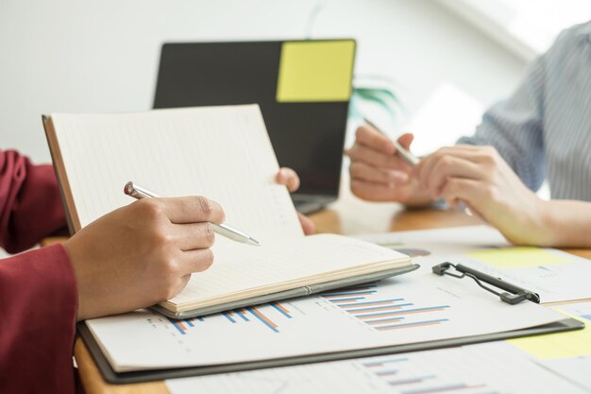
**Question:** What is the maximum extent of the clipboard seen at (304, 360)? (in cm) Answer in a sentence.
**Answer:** At full length, the clipboard seen at (304, 360) measures close to 29.5 cm.

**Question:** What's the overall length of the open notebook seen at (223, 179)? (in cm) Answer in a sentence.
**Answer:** The real-world length of the open notebook seen at (223, 179) comes to approximately 31.3 cm.

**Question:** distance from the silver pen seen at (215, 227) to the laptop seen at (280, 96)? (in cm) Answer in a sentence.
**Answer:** Taking depth into account, the silver pen seen at (215, 227) and the laptop seen at (280, 96) are 42.2 cm apart.

